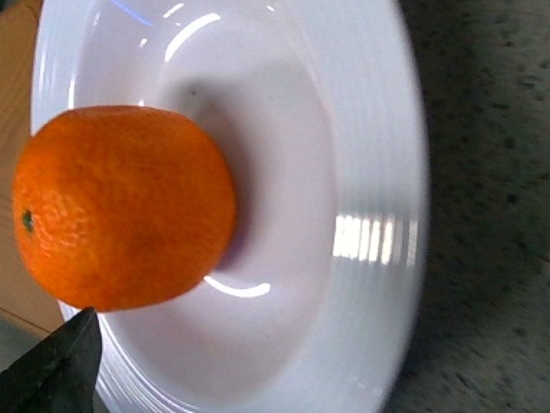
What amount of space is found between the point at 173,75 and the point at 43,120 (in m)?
0.08

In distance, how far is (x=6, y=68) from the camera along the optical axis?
0.36m

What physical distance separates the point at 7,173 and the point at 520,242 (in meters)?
0.34

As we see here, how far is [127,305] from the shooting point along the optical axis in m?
0.18

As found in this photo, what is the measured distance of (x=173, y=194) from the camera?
0.18m

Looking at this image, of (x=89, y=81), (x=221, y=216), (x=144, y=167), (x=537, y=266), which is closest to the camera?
(x=537, y=266)

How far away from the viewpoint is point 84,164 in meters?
0.17

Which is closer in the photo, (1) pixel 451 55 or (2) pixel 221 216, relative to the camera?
(1) pixel 451 55

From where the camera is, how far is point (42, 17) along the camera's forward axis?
9.78 inches

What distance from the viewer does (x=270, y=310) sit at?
0.653ft

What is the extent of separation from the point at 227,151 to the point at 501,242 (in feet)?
0.35

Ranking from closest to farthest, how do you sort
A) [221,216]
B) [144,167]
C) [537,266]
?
[537,266] → [144,167] → [221,216]

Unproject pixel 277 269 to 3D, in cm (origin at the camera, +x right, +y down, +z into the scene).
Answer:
(0.1, 2.2, 19.7)

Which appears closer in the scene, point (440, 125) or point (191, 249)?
point (440, 125)

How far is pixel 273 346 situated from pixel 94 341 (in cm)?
9.5

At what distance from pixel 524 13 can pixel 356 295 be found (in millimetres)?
76

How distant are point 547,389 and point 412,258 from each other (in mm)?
50

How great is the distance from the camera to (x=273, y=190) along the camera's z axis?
0.20 m

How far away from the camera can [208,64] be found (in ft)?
0.69

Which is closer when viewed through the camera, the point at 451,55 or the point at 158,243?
the point at 451,55

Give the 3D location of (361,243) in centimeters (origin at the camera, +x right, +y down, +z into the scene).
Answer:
(2.0, 0.9, 13.2)

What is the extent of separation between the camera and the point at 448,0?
143 mm

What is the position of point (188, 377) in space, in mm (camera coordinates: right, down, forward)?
(-32, 63, 213)
